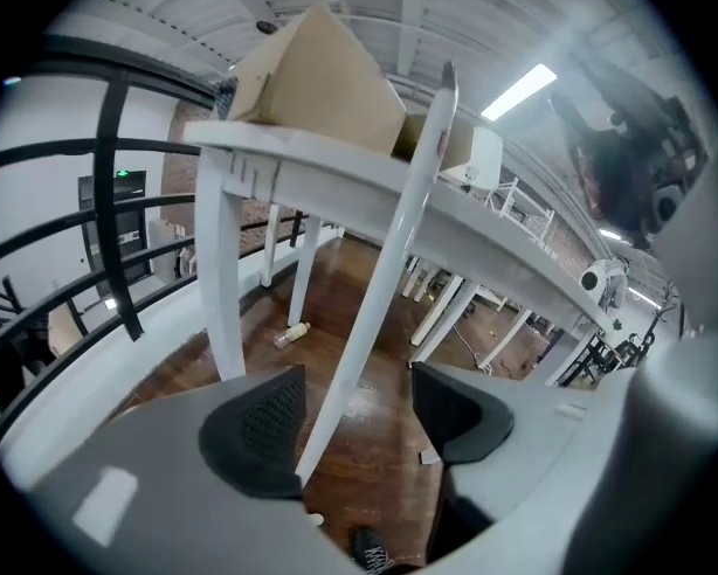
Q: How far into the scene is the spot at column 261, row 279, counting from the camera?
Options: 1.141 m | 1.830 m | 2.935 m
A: 1.141 m
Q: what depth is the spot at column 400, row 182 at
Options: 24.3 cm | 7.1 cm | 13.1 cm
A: 13.1 cm
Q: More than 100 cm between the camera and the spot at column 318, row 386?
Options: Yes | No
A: No
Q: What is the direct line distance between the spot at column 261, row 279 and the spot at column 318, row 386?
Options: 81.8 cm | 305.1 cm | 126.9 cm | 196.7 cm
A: 81.8 cm
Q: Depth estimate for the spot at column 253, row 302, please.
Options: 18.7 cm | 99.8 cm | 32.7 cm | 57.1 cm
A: 99.8 cm
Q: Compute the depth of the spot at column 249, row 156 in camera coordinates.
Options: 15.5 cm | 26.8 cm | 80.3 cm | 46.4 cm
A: 15.5 cm
